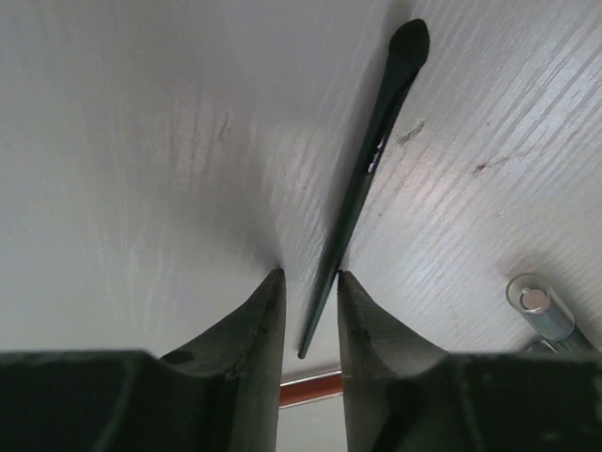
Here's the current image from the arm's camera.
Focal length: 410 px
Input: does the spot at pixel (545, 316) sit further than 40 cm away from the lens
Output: no
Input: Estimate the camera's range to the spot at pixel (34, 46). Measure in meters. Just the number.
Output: 0.083
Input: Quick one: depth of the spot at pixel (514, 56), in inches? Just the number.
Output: 3.4
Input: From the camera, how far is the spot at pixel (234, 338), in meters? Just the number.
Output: 0.084
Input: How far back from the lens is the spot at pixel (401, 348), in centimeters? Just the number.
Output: 7.5
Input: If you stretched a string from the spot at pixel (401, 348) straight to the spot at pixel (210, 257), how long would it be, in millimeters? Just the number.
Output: 83
